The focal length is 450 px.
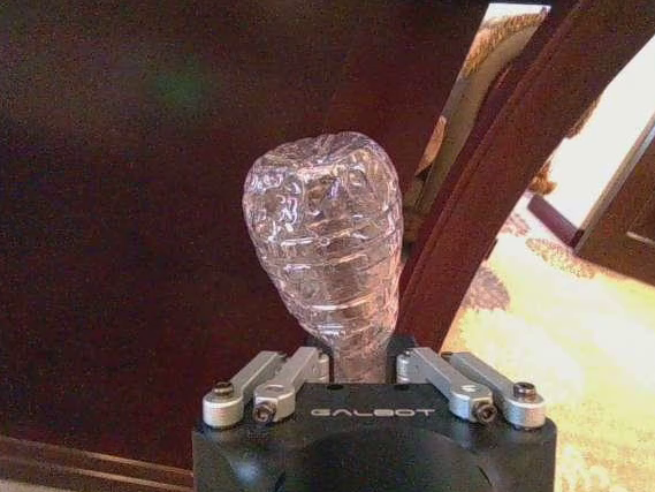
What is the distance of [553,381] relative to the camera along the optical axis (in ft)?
3.400

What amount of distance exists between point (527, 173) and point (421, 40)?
1.180 ft

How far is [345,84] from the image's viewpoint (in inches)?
27.37

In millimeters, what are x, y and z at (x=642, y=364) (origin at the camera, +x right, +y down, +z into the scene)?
(891, 335, 1245)

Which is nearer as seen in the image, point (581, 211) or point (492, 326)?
point (492, 326)

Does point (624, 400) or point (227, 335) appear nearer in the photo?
point (227, 335)

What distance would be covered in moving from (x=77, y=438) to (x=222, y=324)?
0.267 metres

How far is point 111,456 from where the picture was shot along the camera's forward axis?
1.685 ft

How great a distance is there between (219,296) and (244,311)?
0.053 meters

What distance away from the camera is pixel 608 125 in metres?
1.922

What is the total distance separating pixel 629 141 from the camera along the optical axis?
5.831ft

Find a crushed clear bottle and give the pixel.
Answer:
(326, 232)

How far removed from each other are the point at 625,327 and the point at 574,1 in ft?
4.697

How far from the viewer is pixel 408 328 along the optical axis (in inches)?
19.25

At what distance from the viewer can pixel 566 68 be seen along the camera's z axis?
0.346 metres

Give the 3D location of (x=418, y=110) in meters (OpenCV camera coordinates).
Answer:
(0.149, -0.222, 0.727)

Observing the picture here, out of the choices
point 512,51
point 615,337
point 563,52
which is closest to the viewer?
point 563,52

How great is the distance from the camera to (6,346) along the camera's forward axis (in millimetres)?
587
